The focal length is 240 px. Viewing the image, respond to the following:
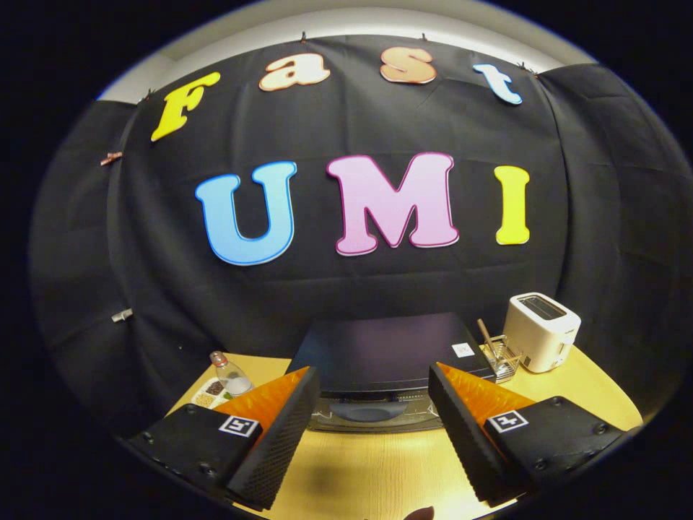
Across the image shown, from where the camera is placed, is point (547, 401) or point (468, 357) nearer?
point (547, 401)

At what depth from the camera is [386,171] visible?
2.034ft

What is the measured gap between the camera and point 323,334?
441 mm

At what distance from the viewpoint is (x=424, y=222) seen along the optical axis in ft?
2.089

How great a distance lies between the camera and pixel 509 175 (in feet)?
2.034

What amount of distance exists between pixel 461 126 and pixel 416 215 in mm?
415

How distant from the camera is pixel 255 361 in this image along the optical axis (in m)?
0.642

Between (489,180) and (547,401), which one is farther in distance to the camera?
(489,180)

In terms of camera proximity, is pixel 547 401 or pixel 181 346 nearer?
pixel 547 401

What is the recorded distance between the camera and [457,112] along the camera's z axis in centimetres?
59.5

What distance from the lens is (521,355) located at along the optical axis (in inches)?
16.91

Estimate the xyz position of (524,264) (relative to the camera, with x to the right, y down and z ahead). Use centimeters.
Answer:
(62.5, 1.2, 66.7)

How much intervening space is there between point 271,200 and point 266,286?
280 mm

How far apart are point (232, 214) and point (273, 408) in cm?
66.1

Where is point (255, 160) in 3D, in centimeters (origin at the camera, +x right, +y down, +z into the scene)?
(-27.9, -33.6, 61.0)

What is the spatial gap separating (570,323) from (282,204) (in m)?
0.815

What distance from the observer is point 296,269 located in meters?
0.653
